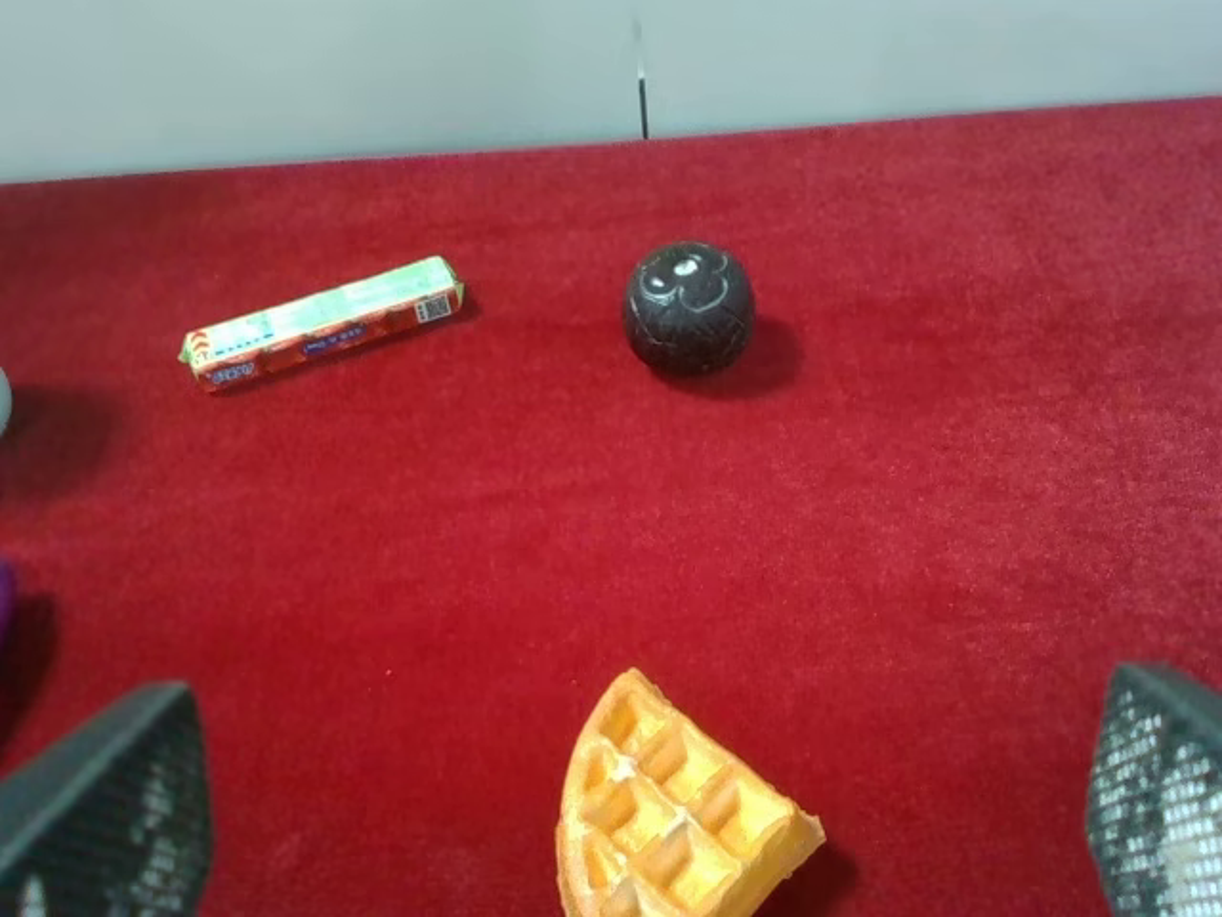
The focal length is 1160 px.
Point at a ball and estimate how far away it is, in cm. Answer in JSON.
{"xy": [692, 306], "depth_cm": 49.5}
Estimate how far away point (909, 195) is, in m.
0.61
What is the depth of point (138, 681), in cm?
44.7
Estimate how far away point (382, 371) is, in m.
0.55
